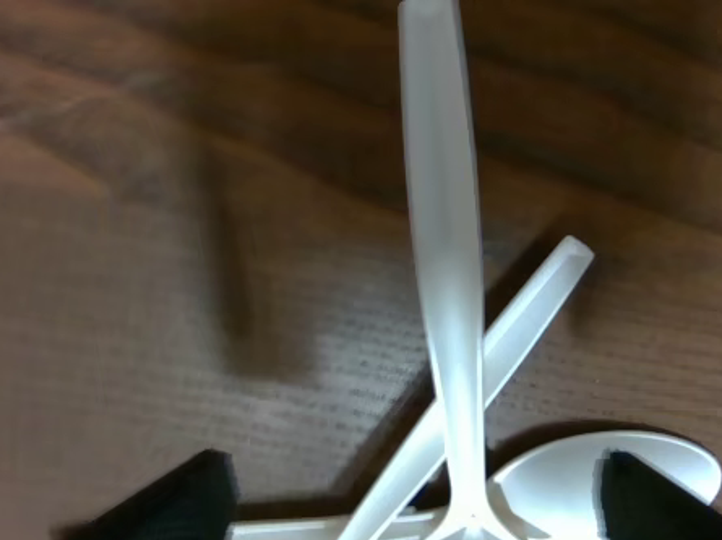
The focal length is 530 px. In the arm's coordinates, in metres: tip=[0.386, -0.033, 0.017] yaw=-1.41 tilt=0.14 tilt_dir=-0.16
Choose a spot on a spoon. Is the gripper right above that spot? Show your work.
Spoon: at (541, 488)
Where the gripper would land: (400, 402)
Offset right in the picture ≈ 0.032 m
Offset up in the picture ≈ -0.018 m
Picture right, in the arm's axes = (cos(yaw), sin(yaw)) = (cos(-1.41), sin(-1.41)) = (0.160, -0.987)
Picture up, in the arm's axes = (-sin(yaw), cos(yaw)) = (0.987, 0.160)
Move = offset right * picture right + offset up * picture up = 0.032 * (0.160, -0.987) + (-0.018) * (0.987, 0.160) = (-0.013, -0.034) m
Target = tip + move = (0.386, -0.033) + (-0.013, -0.034) = (0.373, -0.067) m
Distance to move = sqrt((-0.013)^2 + (-0.034)^2) = 0.036 m
Lined up (within 0.02 m)? 0.036 >= 0.02, so no
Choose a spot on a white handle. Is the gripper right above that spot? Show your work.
White handle: at (515, 331)
Where the gripper would land: (400, 402)
Offset right in the picture ≈ 0.024 m
Offset up in the picture ≈ 0.019 m
Picture right, in the arm's axes = (cos(yaw), sin(yaw)) = (cos(-1.41), sin(-1.41)) = (0.160, -0.987)
Picture up, in the arm's axes = (-sin(yaw), cos(yaw)) = (0.987, 0.160)
Move = offset right * picture right + offset up * picture up = 0.024 * (0.160, -0.987) + 0.019 * (0.987, 0.160) = (0.023, -0.021) m
Target = tip + move = (0.386, -0.033) + (0.023, -0.021) = (0.409, -0.054) m
Distance to move = sqrt(0.023^2 + (-0.021)^2) = 0.031 m
Lined up (within 0.02 m)? 0.031 >= 0.02, so no
